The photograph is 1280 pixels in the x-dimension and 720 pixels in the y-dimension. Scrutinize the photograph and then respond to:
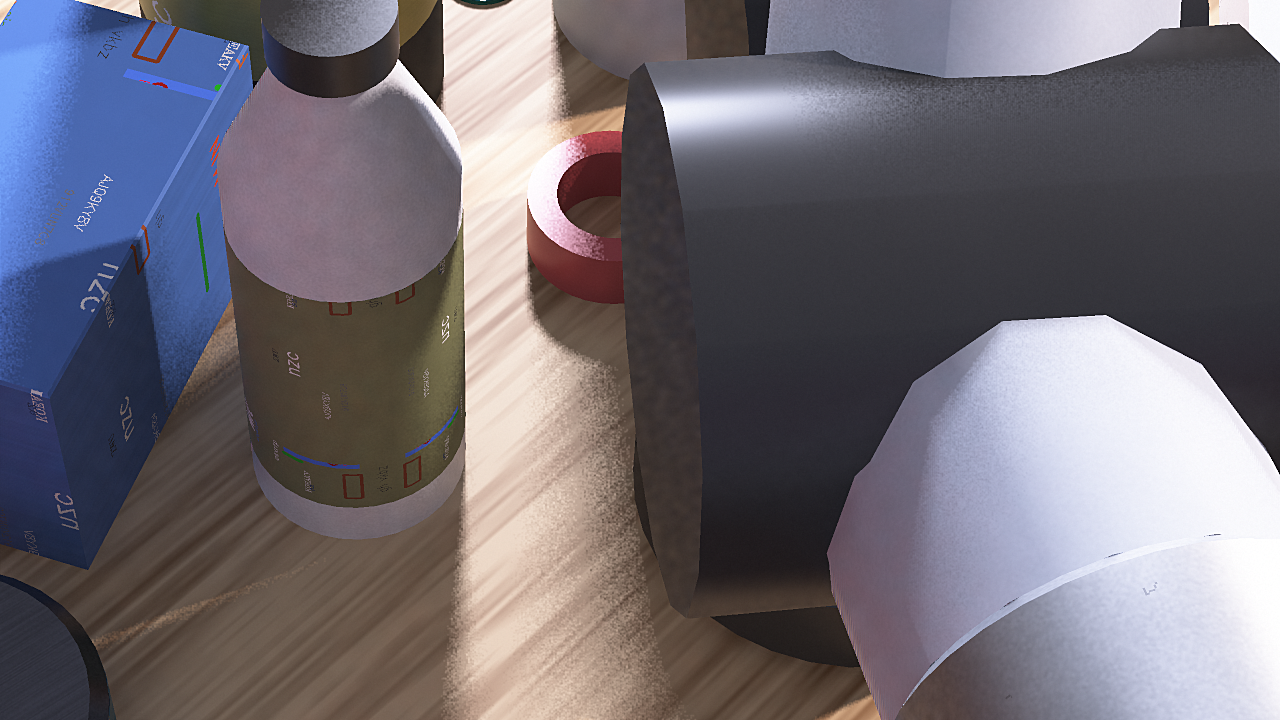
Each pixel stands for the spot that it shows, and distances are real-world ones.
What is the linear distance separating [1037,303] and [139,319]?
0.342 metres

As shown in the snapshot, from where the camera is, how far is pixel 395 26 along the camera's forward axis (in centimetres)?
56.8

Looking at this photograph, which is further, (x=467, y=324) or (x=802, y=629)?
(x=467, y=324)

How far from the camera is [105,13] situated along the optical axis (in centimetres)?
69.0

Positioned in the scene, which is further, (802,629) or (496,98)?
(496,98)

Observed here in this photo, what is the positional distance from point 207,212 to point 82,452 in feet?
0.261

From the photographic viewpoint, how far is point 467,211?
755 mm

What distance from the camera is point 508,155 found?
768 millimetres

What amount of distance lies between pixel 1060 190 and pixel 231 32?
384 millimetres

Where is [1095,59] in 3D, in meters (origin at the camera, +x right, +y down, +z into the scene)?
(0.069, -0.046, 0.397)

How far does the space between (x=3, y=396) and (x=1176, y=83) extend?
1.084ft

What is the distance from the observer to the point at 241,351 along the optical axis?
648mm

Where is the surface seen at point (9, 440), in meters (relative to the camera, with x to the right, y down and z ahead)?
(-0.154, 0.020, 0.635)

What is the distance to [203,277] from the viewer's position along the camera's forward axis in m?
0.702

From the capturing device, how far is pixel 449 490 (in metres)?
0.692

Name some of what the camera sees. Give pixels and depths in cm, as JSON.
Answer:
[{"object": "bottle", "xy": [346, 273], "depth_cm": 59.7}]

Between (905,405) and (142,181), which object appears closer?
(905,405)

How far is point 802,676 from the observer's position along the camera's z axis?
66.6cm
